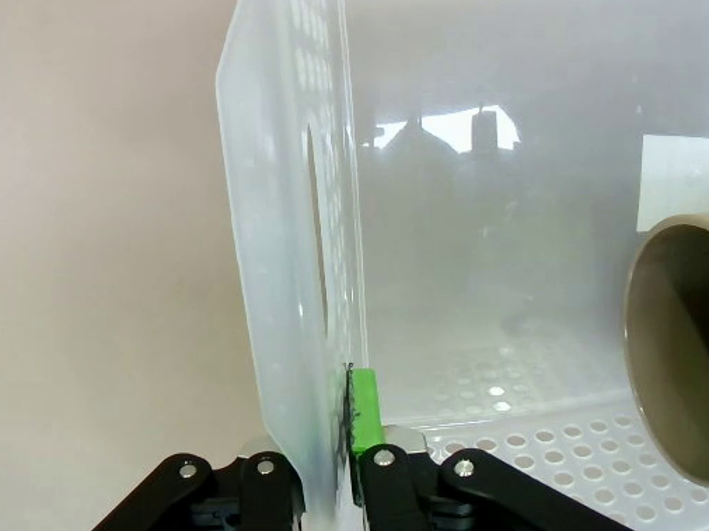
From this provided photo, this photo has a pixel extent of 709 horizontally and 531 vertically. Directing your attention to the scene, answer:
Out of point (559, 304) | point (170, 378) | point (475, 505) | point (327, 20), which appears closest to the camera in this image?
point (475, 505)

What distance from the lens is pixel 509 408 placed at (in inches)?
7.92

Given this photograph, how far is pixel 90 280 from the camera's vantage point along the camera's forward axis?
225mm

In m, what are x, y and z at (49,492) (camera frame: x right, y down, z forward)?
(-0.219, 0.169, 0.298)

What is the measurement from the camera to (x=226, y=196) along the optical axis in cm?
20.1

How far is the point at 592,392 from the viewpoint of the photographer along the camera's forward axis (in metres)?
0.197

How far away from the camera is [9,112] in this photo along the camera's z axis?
19.8 centimetres

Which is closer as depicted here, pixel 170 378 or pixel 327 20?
pixel 327 20

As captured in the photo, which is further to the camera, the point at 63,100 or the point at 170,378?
the point at 170,378

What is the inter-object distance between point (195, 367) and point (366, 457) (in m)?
0.161

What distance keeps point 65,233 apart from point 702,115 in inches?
11.14

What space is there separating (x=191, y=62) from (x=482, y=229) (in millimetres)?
130

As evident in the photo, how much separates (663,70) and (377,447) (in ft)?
0.520

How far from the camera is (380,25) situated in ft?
0.502

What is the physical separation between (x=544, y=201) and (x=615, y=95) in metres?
0.046

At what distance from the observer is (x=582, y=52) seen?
150mm

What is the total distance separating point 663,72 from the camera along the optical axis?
150 millimetres

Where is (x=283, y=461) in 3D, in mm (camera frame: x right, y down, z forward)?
(-13, 38, 93)

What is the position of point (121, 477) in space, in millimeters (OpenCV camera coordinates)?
(-143, 134, 275)

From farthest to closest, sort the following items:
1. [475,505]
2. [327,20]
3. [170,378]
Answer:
[170,378] > [327,20] > [475,505]

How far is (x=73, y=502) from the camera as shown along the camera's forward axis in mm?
297

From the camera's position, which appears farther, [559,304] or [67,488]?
[67,488]

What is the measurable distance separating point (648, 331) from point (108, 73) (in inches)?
9.20
